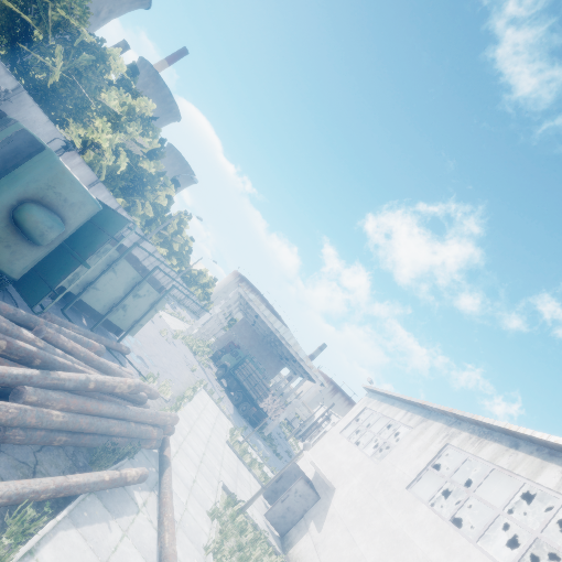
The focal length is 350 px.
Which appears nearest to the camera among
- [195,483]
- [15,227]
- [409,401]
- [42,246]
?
[15,227]

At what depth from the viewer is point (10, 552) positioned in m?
3.95

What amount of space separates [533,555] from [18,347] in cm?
2580

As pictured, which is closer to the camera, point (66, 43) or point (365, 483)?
point (66, 43)

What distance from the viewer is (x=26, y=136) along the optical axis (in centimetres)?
821

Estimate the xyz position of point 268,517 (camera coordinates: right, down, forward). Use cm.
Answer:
(-55, 985, 1470)

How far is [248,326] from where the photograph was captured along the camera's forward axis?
5806cm

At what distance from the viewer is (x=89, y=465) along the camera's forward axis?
6.95m

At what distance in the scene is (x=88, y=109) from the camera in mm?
13520

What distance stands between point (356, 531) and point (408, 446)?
11.9 feet

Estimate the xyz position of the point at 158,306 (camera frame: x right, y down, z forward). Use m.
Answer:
(-5.28, 1.11, 15.00)

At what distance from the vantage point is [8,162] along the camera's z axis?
8.24 metres

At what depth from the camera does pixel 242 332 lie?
2276 inches

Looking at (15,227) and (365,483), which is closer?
(15,227)

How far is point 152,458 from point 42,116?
10852 mm

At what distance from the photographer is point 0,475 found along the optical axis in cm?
496

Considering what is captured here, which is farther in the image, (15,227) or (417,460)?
(417,460)

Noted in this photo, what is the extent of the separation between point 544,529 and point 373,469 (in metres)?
7.07

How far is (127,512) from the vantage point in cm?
691

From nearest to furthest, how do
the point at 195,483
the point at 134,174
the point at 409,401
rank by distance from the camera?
the point at 195,483 → the point at 409,401 → the point at 134,174

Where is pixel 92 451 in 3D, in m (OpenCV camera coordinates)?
(-3.99, 3.59, 7.38)

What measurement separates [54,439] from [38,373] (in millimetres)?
1265

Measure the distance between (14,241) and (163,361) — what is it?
13.2 meters
